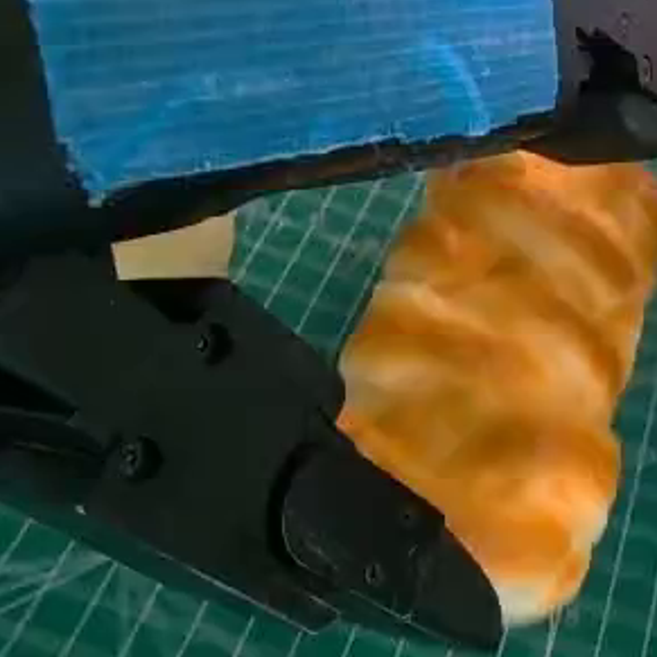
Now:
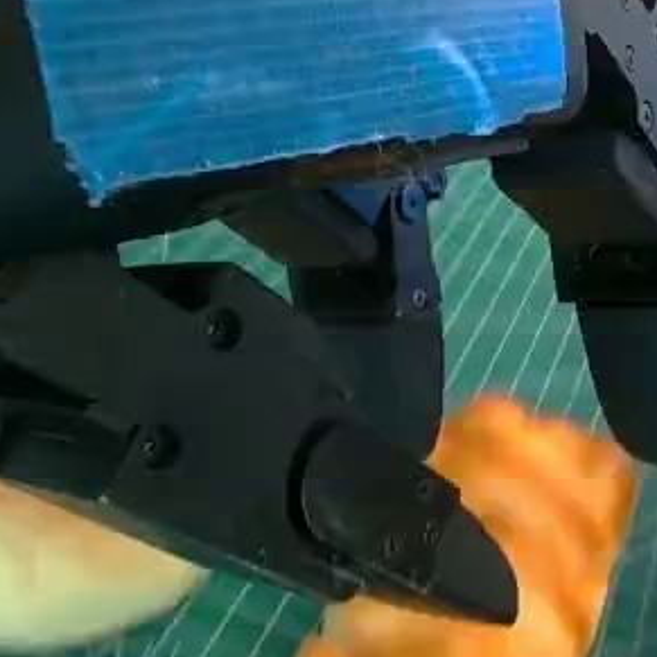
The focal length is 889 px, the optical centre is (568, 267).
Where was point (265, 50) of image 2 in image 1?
on the gripper
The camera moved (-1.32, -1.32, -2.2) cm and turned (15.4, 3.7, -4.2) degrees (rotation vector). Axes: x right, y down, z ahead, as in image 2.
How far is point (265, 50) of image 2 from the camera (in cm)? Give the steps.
In image 1: it moves with the camera, so can't triangulate
Estimated depth ~ 6.2 cm
